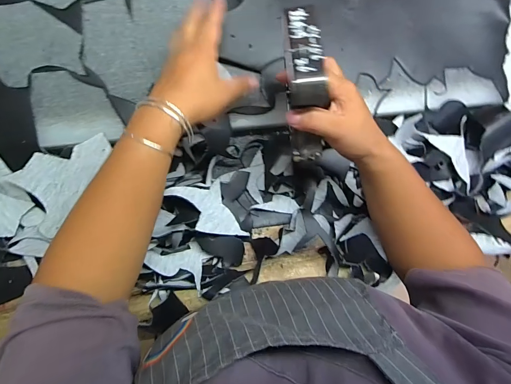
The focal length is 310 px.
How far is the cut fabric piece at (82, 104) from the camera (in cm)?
39.3
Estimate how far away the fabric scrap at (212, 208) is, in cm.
40.4
